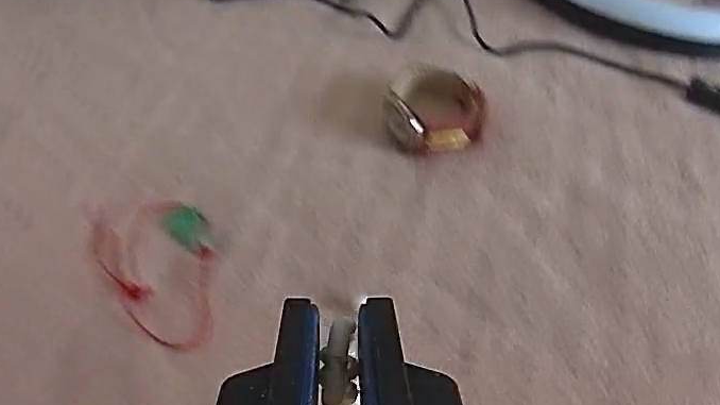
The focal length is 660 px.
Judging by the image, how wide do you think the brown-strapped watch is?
5.7 centimetres.

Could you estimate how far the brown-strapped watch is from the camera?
38.6 centimetres.

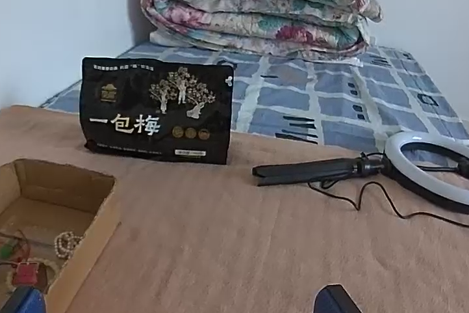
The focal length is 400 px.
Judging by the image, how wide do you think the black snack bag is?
14.9 centimetres.

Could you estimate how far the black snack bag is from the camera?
59.3 centimetres.

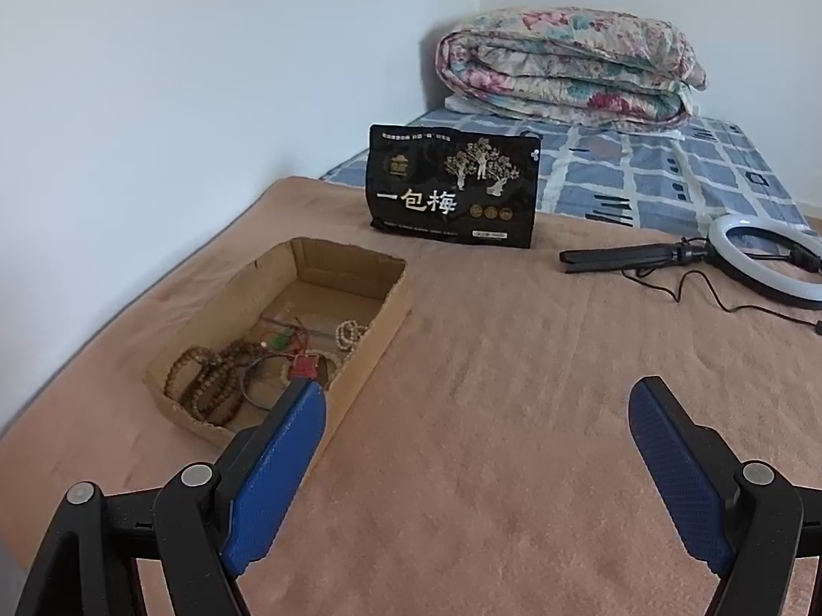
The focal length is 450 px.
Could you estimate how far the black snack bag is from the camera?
59.7 centimetres.

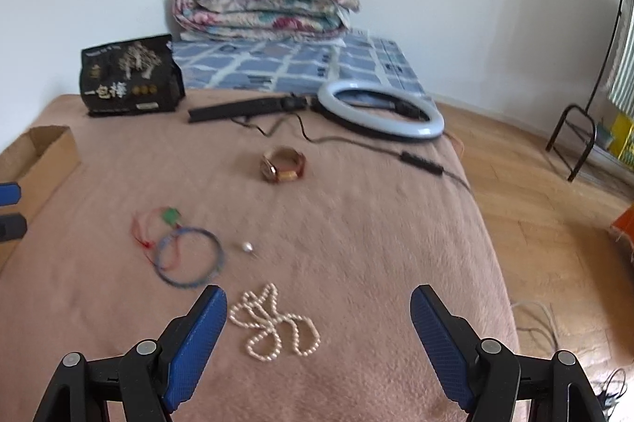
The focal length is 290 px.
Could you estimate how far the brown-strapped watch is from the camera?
36.9 centimetres.

